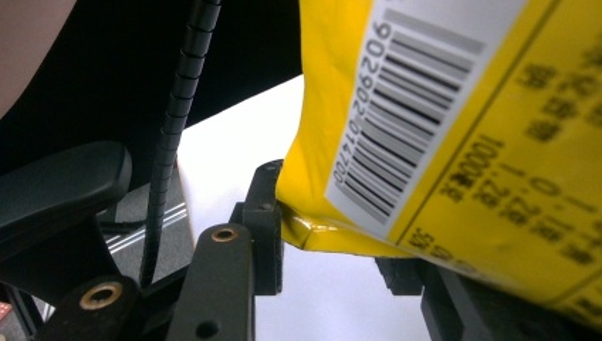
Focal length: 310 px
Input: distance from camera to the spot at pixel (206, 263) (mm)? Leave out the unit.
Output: 65
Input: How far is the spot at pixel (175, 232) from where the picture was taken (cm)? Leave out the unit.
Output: 120
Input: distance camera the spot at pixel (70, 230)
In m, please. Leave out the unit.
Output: 0.26
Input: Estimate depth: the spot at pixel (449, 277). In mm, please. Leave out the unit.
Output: 65
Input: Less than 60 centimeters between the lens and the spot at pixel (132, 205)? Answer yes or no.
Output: No
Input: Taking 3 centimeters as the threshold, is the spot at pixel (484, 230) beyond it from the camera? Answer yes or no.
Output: Yes
